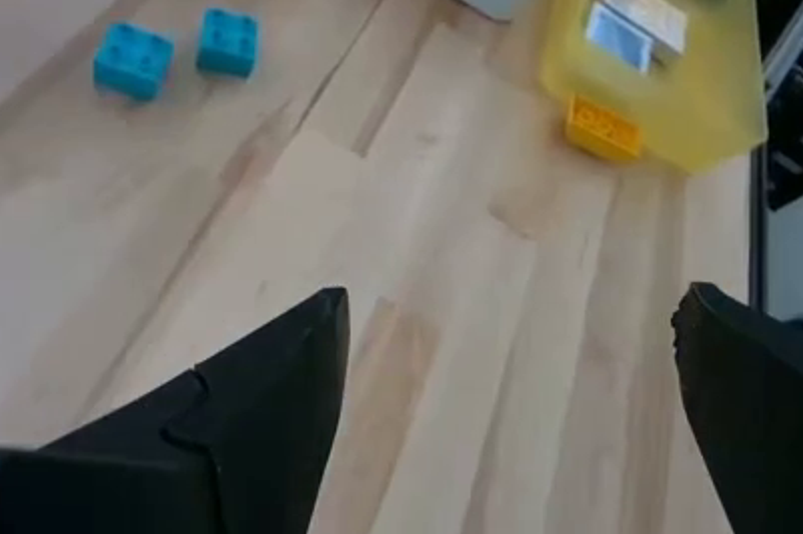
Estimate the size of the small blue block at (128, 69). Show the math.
Real span ≈ 3.8 cm
Edge pixels: (120, 93), (144, 30)
Span in the image = √((144 - 120)² + (93 - 30)²) = 67 px
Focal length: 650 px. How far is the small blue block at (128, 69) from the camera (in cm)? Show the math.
Depth = focal length × real span / span in the image = 650 × 3.8 / 67 = 36.9 cm
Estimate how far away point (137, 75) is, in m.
0.348
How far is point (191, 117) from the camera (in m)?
0.372
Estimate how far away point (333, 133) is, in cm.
41.2
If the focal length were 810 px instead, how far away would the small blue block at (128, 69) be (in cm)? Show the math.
Depth = focal length × real span / span in the image = 810 × 3.8 / 67 = 45.9 cm
